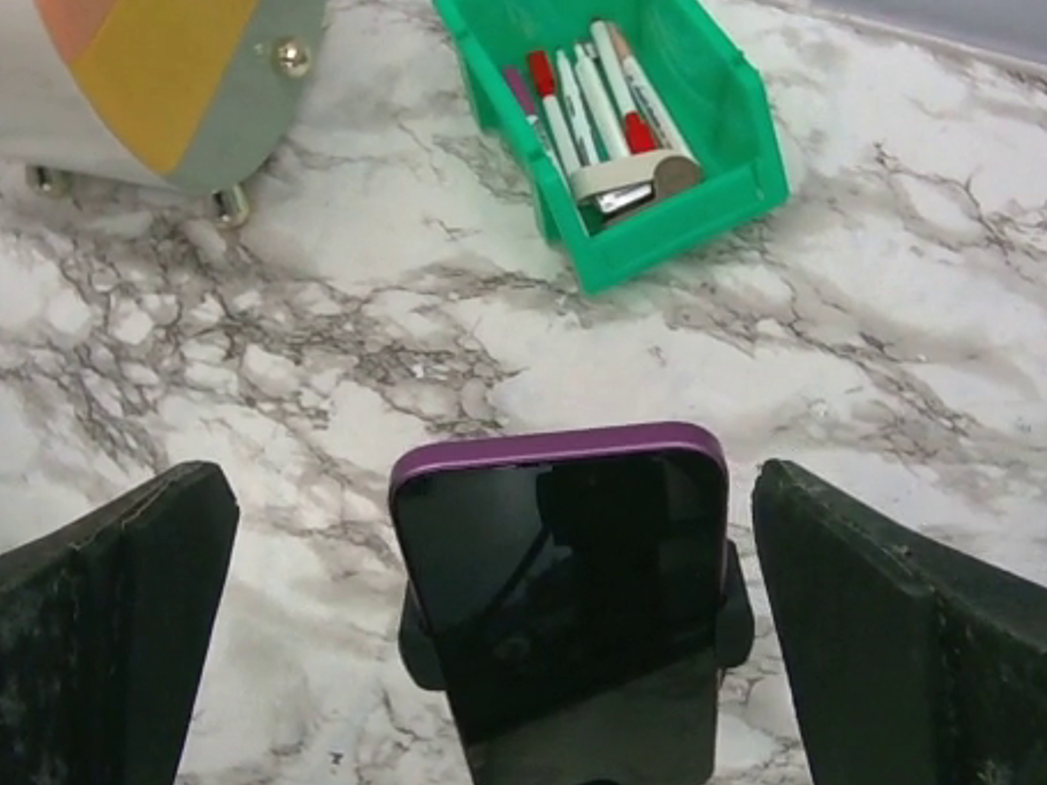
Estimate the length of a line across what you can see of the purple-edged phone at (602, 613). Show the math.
True size ≈ 6.8 cm
Edges: (429, 629), (720, 603)
Size in pixels = √((720 − 429)² + (629 − 603)²) = 292 px
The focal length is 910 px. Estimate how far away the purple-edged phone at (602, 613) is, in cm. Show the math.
Depth = focal length × true size ÷ size in pixels = 910 × 6.8 ÷ 292 = 21.2 cm
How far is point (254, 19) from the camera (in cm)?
47.4
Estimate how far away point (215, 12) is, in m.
0.439
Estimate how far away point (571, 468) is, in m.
0.180
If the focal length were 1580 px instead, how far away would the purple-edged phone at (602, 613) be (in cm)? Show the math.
Depth = focal length × true size ÷ size in pixels = 1580 × 6.8 ÷ 292 = 36.8 cm
